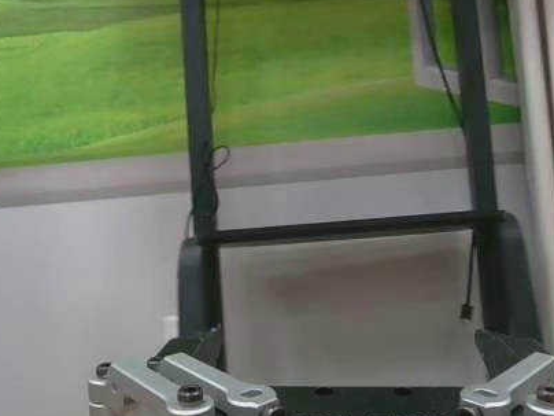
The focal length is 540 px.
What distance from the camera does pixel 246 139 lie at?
1147 mm

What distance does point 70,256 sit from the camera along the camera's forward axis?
1178 mm

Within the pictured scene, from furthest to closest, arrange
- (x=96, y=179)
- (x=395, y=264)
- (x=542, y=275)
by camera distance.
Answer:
(x=96, y=179), (x=395, y=264), (x=542, y=275)

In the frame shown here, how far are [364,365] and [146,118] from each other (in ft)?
2.28

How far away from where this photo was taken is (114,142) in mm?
1184

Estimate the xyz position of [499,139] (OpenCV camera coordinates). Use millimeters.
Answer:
(461, -143, 1077)

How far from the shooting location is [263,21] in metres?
1.16

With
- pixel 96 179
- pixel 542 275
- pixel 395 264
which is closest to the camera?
pixel 542 275

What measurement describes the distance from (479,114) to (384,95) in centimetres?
21.4

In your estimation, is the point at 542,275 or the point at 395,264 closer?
the point at 542,275

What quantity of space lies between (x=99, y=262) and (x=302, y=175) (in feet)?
1.54

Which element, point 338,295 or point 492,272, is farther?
point 338,295

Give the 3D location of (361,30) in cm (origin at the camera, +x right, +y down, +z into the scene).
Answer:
(18.0, -37.6, 113.2)

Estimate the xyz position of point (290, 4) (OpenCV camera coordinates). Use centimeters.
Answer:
(2.9, -43.6, 115.5)

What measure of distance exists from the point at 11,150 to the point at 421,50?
90.7cm

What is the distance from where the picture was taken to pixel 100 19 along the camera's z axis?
1208 mm

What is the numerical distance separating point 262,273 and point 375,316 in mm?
249

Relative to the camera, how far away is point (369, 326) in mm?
1089

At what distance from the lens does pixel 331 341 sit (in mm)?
1097

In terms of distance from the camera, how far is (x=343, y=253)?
110.5cm

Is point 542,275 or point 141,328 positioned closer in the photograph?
point 542,275

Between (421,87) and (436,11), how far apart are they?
166mm

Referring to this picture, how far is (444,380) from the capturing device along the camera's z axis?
3.485 ft
